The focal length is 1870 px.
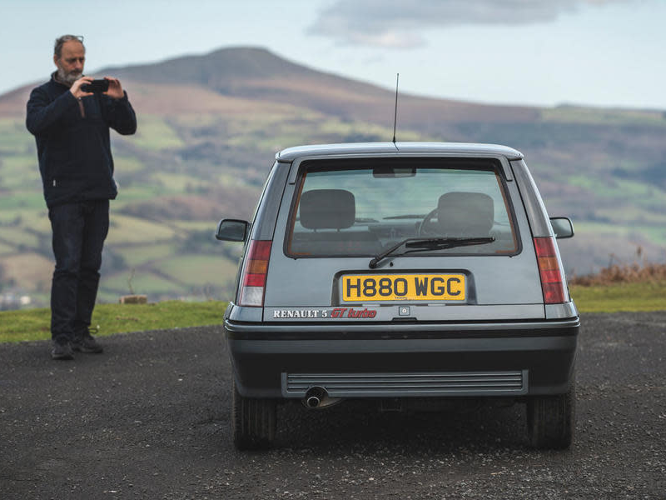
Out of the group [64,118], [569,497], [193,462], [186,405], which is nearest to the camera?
[569,497]

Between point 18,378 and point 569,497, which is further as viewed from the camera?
point 18,378

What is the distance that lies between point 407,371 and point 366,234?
2.64ft

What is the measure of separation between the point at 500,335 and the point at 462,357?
22cm

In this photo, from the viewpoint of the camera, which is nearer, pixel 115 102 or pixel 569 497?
pixel 569 497

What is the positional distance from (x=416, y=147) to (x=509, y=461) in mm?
1785

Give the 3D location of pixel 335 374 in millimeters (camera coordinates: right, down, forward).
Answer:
(14, 619, 9281)

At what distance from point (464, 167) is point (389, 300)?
1.04 m

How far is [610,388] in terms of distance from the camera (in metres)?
14.1

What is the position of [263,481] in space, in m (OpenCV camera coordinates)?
(-0.33, 1.10, 8.88)

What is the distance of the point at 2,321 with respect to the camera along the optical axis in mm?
23260

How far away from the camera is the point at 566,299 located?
9.37m

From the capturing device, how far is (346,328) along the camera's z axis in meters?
9.15

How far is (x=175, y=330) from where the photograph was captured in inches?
849

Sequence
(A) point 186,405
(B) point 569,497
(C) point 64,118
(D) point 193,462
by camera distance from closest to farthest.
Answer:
(B) point 569,497, (D) point 193,462, (A) point 186,405, (C) point 64,118

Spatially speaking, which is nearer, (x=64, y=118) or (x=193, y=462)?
(x=193, y=462)

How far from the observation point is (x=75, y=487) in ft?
28.7

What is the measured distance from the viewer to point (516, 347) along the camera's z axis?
30.1ft

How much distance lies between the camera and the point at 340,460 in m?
9.73

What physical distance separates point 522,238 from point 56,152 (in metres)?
7.69

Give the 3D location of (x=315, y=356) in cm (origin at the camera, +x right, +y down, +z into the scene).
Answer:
(-9, 52, 919)

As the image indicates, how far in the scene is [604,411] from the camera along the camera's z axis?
485 inches

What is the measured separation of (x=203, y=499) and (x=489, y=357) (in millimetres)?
1725
